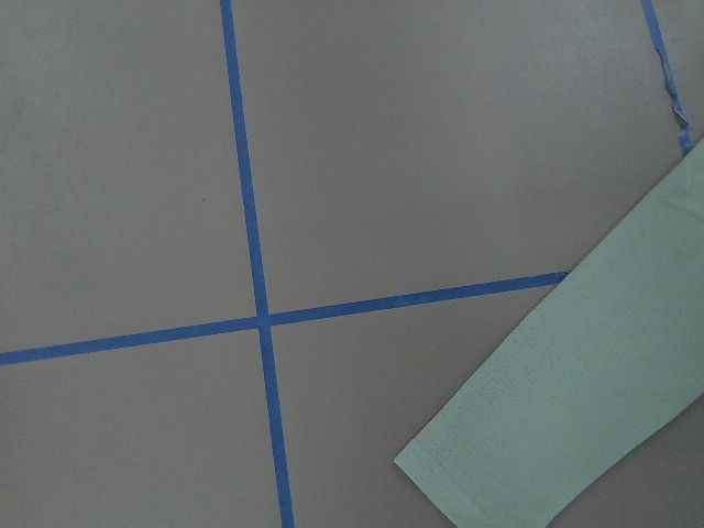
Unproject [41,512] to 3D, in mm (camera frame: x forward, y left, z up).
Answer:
(407, 249, -196)

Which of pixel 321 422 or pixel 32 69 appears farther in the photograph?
pixel 32 69

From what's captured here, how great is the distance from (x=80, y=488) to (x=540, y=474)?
373 mm

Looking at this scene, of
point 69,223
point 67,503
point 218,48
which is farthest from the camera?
point 218,48

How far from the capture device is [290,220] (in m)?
0.448

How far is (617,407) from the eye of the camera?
427 mm

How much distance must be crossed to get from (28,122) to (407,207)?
0.348 metres

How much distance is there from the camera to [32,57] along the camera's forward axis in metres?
0.467

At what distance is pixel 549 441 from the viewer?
0.422 meters

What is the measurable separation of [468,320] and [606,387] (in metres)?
0.128

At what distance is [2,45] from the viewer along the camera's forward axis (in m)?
0.468

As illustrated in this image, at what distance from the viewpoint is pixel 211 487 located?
1.352 feet

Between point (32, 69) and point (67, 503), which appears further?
point (32, 69)

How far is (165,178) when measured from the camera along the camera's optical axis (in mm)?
452

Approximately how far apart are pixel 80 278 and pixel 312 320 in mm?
201

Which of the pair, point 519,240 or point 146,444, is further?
point 519,240

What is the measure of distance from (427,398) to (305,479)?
119 millimetres

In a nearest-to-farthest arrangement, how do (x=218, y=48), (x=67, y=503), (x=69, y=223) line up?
(x=67, y=503), (x=69, y=223), (x=218, y=48)

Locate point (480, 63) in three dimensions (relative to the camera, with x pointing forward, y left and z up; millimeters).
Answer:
(475, -118, 189)

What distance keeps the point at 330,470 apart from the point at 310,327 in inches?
4.60

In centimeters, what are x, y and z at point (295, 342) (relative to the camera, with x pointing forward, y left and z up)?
(43.2, 4.8, -6.4)

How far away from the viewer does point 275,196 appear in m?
0.451

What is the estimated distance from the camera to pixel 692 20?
487 millimetres
